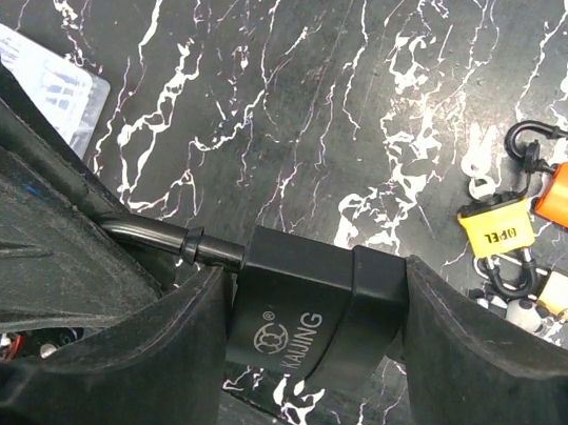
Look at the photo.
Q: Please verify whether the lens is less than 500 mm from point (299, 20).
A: yes
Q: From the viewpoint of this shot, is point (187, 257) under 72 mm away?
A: no
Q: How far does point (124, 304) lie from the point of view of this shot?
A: 135 mm
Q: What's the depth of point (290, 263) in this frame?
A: 127 mm
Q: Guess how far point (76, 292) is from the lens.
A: 131 mm
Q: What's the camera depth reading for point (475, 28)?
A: 331 mm
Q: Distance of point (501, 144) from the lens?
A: 335 mm
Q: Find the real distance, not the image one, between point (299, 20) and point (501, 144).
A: 188 mm
